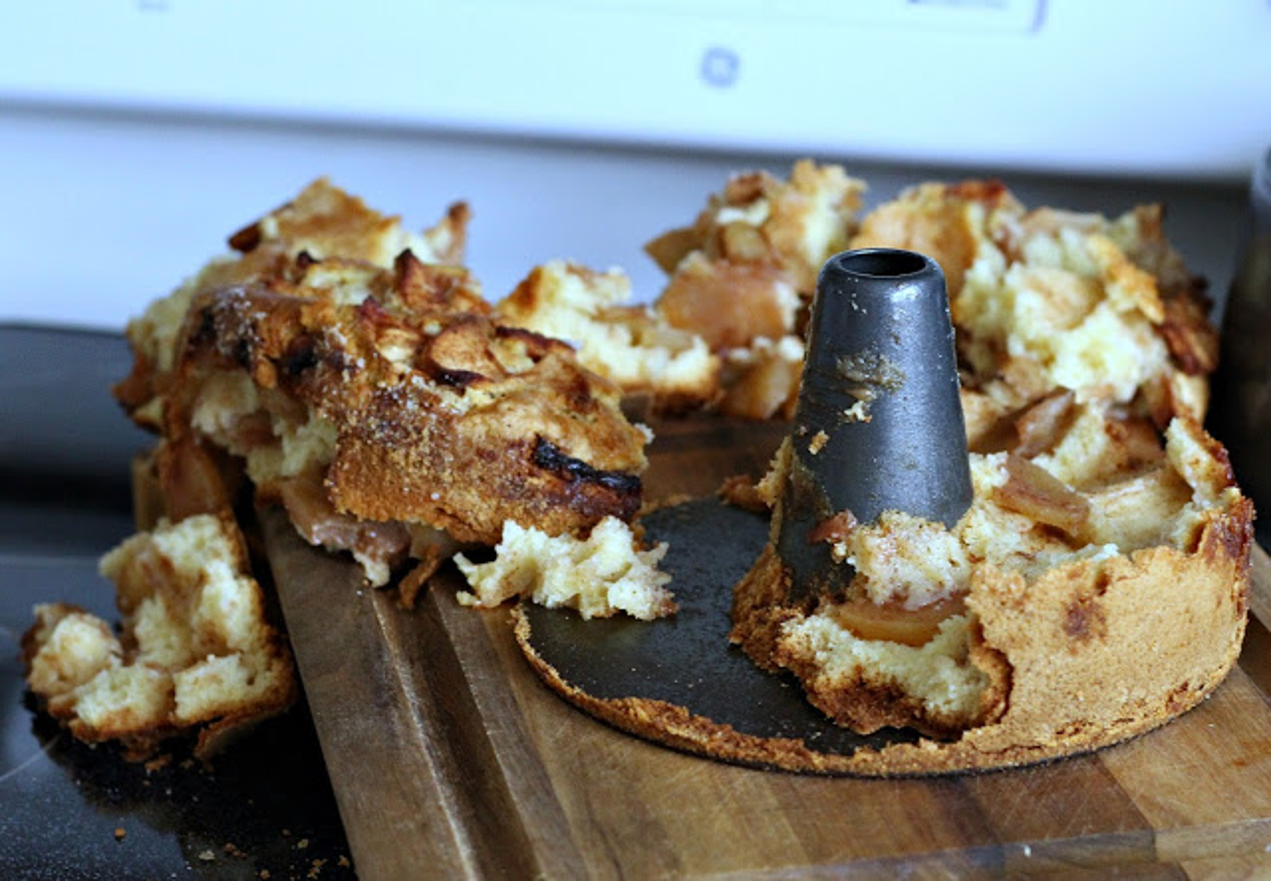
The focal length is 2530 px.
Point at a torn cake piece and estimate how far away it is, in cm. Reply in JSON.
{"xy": [380, 389], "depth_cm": 85.6}
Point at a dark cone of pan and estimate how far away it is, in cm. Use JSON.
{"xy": [872, 411], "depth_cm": 77.8}
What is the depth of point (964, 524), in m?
0.794
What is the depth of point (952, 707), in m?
0.750
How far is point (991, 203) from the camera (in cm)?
103.9
